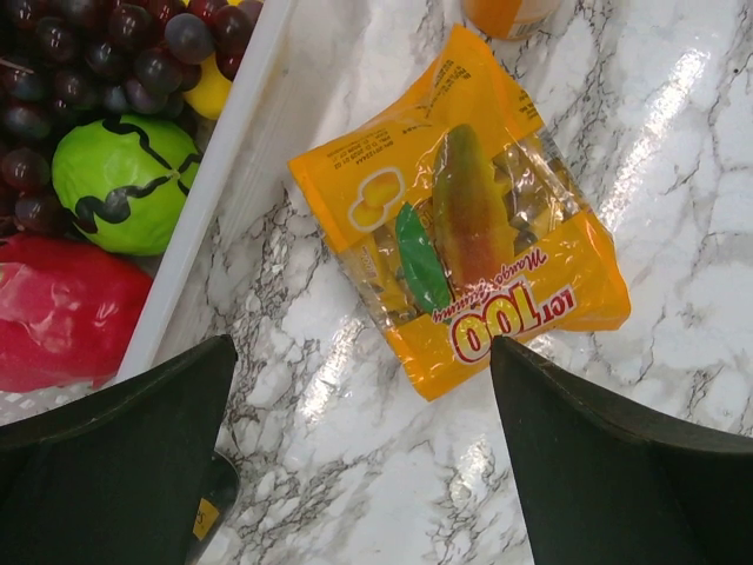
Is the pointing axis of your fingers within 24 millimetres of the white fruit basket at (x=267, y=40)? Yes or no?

No.

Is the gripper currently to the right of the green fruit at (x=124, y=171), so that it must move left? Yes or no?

Yes.

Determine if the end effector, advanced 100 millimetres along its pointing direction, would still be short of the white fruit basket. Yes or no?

Yes.

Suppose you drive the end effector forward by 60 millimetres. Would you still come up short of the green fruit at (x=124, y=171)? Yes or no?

Yes.

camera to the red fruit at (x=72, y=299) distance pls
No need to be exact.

240 millimetres.

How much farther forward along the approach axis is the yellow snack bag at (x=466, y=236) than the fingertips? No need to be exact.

91 millimetres.

